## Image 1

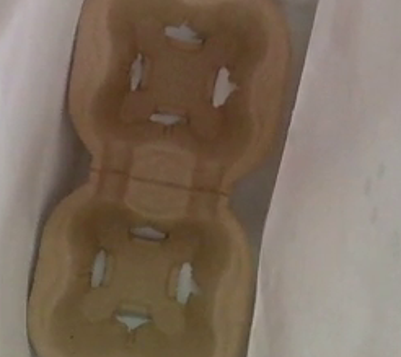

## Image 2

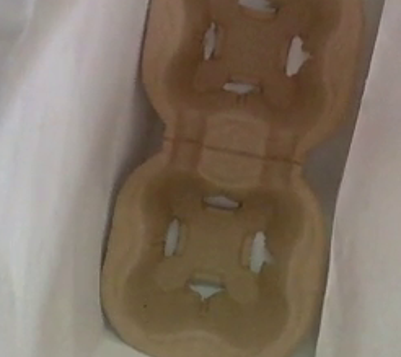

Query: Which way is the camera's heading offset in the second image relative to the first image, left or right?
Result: left
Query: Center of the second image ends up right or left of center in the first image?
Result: left
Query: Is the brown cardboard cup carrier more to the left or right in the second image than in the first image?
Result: right
